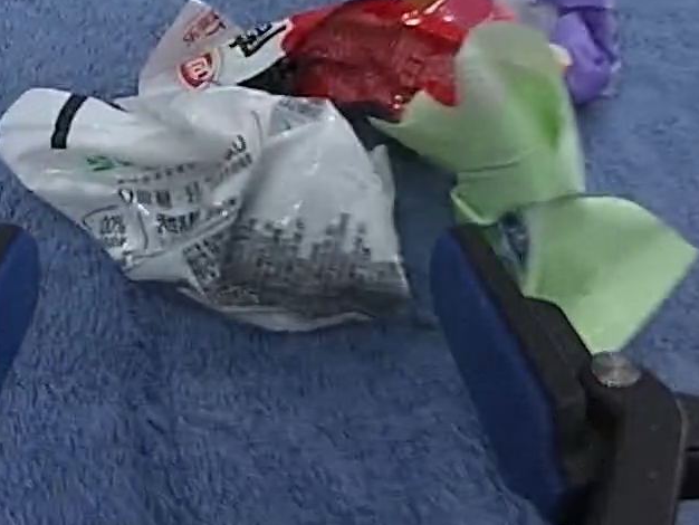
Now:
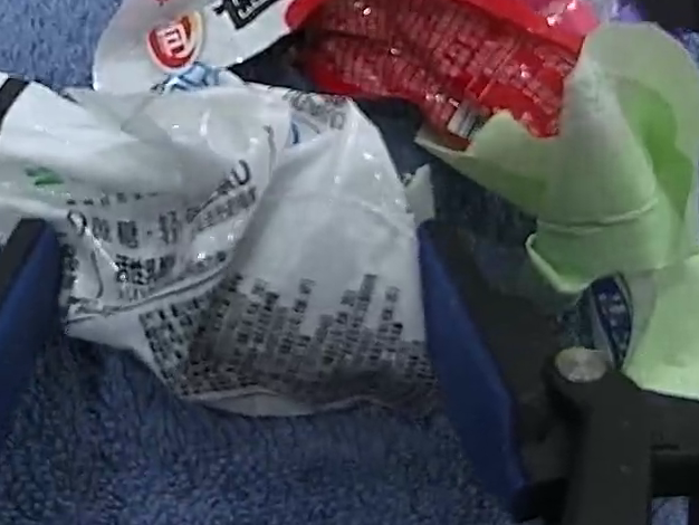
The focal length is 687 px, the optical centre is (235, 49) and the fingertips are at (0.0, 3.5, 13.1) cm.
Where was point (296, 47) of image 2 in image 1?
[292, 73]
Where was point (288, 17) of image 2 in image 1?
[283, 46]
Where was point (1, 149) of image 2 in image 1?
[71, 142]
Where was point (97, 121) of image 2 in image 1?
[138, 119]
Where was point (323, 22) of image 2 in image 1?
[311, 52]
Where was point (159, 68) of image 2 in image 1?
[184, 81]
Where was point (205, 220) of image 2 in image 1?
[218, 179]
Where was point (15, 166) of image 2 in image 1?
[79, 156]
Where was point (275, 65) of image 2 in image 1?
[270, 78]
